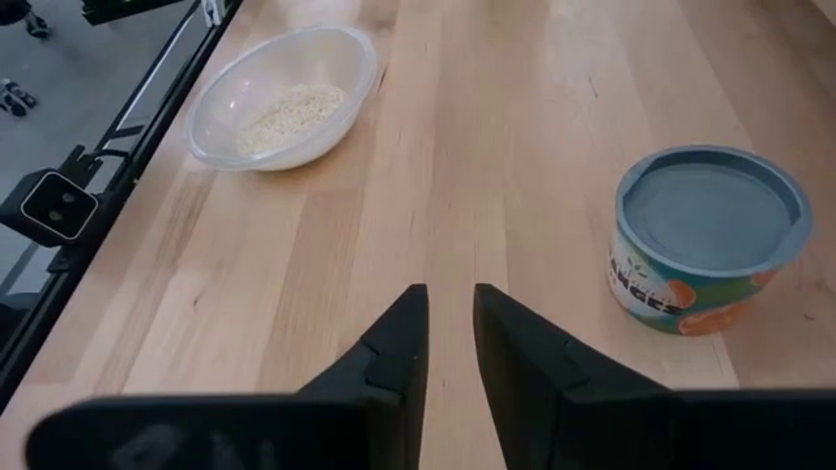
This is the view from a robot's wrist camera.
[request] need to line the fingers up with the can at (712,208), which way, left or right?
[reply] Should be right.
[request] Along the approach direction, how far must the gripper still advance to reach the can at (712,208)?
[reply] It's 2.8 inches.
